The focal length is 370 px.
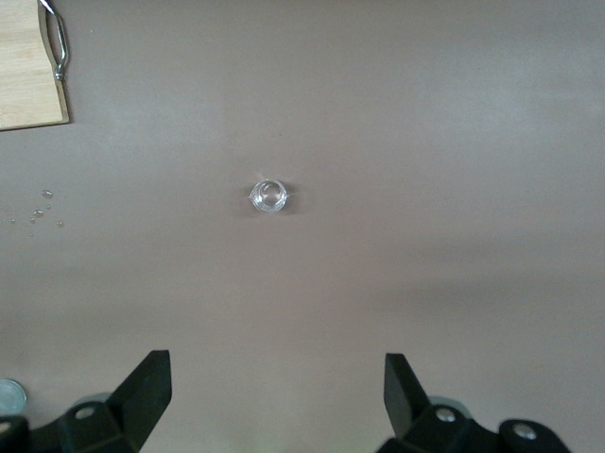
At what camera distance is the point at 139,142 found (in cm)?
56.1

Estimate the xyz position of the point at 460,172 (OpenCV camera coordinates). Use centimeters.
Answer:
(24.3, -8.7, 56.8)

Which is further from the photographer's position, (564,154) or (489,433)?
(564,154)

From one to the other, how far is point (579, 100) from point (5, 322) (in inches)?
38.93

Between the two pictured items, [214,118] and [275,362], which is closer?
[214,118]

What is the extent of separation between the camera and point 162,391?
14.6 cm

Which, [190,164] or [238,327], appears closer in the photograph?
[190,164]

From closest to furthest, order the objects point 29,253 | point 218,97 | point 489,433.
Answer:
1. point 489,433
2. point 218,97
3. point 29,253

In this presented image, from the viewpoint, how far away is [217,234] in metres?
0.585

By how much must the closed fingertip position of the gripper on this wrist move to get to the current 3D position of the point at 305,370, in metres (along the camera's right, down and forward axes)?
(0.012, 0.185, 0.462)

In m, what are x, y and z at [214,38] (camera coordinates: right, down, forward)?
(-0.134, -0.280, 0.535)

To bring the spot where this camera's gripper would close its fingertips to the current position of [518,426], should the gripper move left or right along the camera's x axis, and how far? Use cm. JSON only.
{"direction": "right", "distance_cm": 7.0}

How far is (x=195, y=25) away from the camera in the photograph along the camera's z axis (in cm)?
53.2

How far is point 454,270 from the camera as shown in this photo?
595 millimetres

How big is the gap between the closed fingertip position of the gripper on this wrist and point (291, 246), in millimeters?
426

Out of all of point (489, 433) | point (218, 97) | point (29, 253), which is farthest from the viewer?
point (29, 253)

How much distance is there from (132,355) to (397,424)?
61.0 centimetres

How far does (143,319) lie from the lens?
0.610m

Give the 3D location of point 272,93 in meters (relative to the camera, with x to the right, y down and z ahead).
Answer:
(-0.048, -0.202, 0.548)

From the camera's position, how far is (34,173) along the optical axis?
56.8 centimetres

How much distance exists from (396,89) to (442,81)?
0.070 m

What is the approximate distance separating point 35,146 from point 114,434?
620 millimetres

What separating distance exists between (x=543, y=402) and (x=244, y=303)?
549 millimetres

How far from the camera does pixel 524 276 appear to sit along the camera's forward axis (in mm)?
596

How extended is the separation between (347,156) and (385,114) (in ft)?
0.275

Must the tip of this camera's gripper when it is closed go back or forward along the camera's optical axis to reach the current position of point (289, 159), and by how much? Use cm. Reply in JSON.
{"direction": "forward", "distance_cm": 40.1}

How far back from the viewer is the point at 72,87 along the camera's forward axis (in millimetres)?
547
